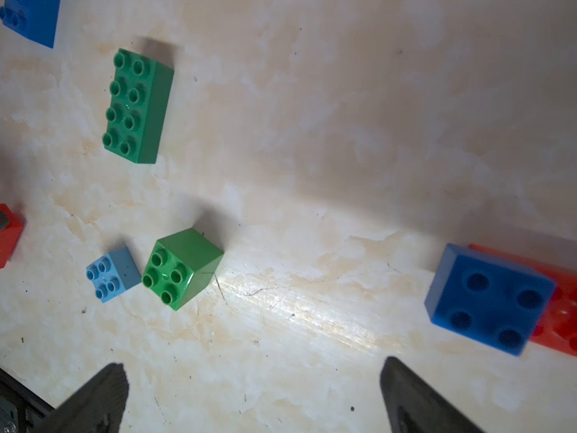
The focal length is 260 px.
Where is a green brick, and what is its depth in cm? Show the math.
Location: (143, 79)
Edges: (111, 102), (165, 113)
Size in the image = √((165 - 111)² + (113 - 102)²) = 55 px
Real size ≈ 3.7 cm
Depth = focal length × real size / size in the image = 260 × 3.7 / 55 = 17.5 cm
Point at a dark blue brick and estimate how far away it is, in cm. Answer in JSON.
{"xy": [28, 17], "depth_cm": 19.7}
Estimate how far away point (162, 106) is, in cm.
18.7
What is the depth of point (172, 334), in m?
0.224
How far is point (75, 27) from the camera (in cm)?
20.7
